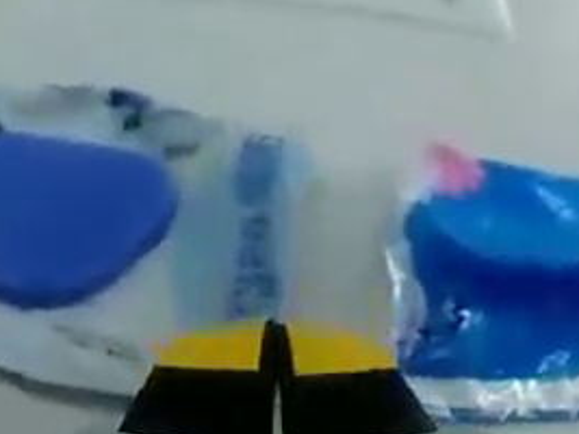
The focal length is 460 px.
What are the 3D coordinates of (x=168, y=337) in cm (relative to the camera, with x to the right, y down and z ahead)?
(-3.7, 3.9, 13.9)

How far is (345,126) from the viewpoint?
0.201m

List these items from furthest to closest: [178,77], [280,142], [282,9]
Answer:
[282,9] → [178,77] → [280,142]

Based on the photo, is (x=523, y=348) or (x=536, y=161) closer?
(x=523, y=348)

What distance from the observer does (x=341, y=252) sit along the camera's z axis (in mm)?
169

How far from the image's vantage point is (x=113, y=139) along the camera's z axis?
18.4 cm

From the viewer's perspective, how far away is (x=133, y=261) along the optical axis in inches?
5.99

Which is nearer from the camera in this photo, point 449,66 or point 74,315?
point 74,315

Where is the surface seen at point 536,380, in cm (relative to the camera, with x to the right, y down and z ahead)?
(8.4, 6.1, 13.7)

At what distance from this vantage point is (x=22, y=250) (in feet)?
0.486

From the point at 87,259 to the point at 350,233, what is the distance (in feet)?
0.313

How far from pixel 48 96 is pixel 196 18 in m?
0.098

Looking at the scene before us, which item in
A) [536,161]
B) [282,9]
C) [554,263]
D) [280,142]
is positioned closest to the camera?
[554,263]

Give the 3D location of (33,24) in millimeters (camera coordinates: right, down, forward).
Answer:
(-166, -117, 244)

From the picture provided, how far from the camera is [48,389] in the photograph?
136mm

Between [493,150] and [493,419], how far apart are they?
0.119 meters

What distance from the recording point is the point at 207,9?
0.817 ft

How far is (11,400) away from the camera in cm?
13.2

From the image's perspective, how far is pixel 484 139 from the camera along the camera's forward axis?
0.649ft

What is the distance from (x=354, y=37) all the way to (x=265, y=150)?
117 mm

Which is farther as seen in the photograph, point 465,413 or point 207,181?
point 207,181

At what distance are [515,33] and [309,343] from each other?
24.0cm

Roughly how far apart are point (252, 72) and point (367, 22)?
0.258ft
